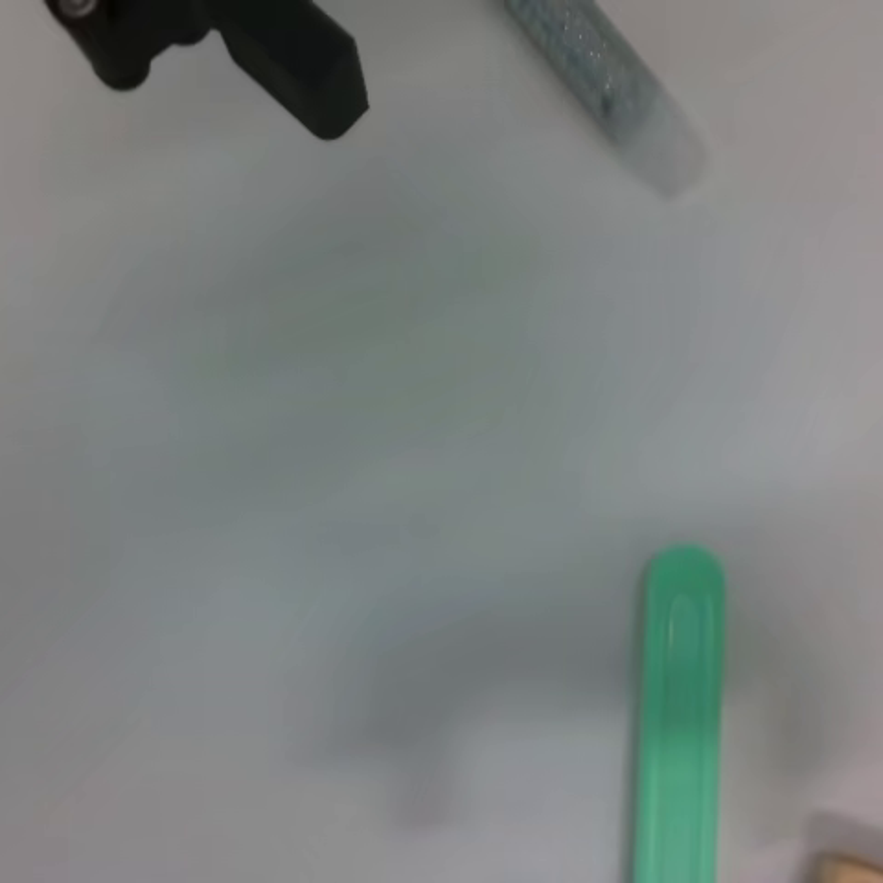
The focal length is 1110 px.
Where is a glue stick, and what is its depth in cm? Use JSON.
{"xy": [602, 85], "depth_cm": 23.9}
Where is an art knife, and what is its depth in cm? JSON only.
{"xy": [677, 718], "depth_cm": 22.2}
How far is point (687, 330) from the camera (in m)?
0.24
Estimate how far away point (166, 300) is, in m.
0.25
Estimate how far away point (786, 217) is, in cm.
23.9
